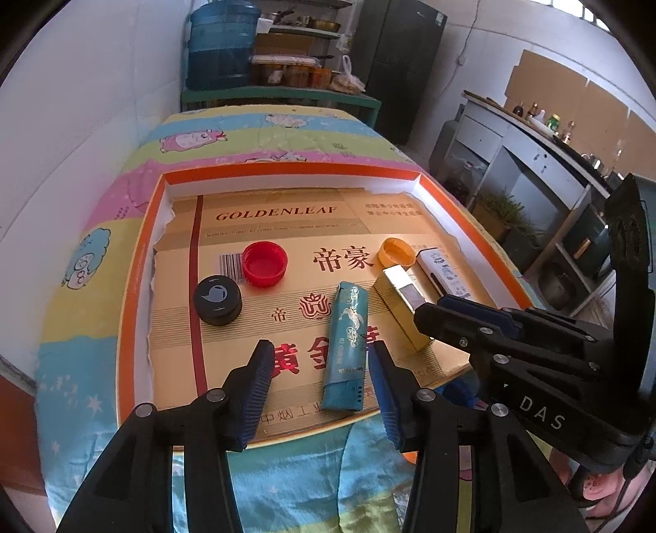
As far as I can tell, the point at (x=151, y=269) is 15.0 cm from the camera.
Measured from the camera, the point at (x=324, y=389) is 12.4 cm away.
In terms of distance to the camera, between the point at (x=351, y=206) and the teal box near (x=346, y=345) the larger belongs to the point at (x=351, y=206).
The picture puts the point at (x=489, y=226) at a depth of 110.2 cm.
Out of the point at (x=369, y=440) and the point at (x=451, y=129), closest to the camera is the point at (x=369, y=440).
